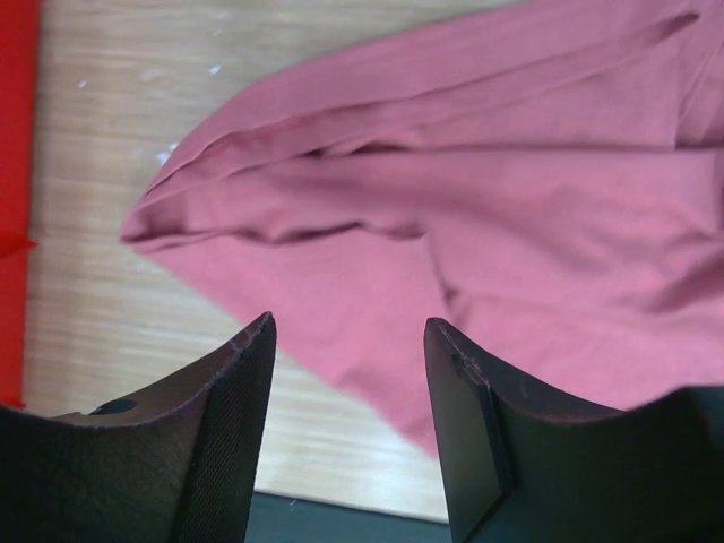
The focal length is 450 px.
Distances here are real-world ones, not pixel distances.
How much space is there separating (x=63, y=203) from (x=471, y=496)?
0.302 m

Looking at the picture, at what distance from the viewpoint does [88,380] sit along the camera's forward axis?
338 millimetres

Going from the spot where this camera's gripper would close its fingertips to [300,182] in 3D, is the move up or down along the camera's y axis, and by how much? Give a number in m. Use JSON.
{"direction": "up", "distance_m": 0.071}

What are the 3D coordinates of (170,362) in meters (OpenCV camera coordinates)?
(-0.140, 0.064, 0.321)

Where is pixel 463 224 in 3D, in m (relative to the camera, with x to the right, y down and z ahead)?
(0.057, -0.028, 0.255)

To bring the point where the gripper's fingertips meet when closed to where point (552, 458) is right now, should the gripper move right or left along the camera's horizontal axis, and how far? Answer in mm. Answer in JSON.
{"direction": "right", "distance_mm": 28}

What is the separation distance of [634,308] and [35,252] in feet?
1.271

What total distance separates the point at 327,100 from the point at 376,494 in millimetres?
287

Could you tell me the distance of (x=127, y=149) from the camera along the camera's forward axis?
10.40 inches

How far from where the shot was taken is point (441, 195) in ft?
0.820

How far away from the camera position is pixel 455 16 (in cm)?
21.6

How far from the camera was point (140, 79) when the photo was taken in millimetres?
248

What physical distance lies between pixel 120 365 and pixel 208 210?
0.149 meters

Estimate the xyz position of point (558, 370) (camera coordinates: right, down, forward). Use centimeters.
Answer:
(12.5, 6.2, 28.2)

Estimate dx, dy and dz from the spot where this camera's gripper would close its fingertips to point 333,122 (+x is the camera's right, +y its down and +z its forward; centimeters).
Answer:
(-1.3, -10.1, 9.3)

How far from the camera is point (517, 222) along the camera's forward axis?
0.250 metres

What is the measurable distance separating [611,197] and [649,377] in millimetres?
121

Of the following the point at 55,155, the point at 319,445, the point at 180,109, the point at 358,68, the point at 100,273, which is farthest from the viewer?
the point at 319,445

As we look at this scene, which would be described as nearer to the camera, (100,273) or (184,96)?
(184,96)

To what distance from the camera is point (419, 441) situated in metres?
0.318

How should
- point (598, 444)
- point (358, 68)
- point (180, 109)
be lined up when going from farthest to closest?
point (180, 109) → point (358, 68) → point (598, 444)

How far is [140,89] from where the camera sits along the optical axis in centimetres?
25.0

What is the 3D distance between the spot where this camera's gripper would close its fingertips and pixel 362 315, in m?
0.136

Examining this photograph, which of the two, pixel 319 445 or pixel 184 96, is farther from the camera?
pixel 319 445

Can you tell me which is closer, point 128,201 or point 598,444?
point 598,444

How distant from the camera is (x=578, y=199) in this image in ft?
0.789

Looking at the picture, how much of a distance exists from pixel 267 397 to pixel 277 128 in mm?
162
